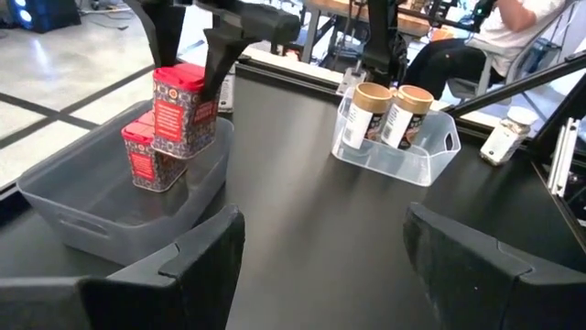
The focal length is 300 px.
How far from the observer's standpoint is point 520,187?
55.4 centimetres

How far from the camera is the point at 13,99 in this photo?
1.991 m

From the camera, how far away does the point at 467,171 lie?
1.852 ft

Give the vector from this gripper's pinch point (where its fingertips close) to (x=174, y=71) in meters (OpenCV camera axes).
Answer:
(-0.124, -0.110, 0.166)

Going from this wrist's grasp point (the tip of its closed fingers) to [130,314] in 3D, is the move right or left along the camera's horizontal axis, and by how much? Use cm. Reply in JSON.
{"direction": "left", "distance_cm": 3.5}

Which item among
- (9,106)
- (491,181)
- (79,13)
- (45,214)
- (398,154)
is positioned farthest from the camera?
(79,13)

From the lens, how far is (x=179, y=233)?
0.315 m

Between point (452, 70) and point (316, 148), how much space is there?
2694mm

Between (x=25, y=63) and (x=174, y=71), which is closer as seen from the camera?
(x=174, y=71)

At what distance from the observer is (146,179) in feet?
1.217

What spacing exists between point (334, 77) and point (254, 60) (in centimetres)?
21.8

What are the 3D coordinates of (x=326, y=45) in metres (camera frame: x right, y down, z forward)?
(0.332, -1.321, 3.191)

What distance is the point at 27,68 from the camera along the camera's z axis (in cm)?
234.6

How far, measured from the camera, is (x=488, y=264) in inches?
2.52

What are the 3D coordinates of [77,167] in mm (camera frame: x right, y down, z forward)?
(-246, -1, 330)

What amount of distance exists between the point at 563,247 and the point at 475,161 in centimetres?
20.8

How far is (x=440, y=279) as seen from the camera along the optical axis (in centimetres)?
8.2

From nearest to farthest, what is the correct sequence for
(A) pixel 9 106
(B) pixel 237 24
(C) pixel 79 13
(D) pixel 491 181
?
1. (B) pixel 237 24
2. (D) pixel 491 181
3. (A) pixel 9 106
4. (C) pixel 79 13

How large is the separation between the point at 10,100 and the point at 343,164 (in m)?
2.522

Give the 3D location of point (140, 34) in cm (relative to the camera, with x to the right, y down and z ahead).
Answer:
(-175.7, -151.0, 332.5)

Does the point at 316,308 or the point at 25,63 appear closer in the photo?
the point at 316,308

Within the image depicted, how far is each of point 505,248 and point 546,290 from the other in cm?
2.0

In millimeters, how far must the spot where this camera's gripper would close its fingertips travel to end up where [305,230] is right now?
285

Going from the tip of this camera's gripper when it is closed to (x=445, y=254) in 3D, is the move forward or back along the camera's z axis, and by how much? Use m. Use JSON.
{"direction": "back", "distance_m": 0.030}

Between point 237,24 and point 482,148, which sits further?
point 482,148

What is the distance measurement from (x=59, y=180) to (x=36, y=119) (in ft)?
6.952

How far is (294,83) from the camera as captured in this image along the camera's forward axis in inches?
28.84
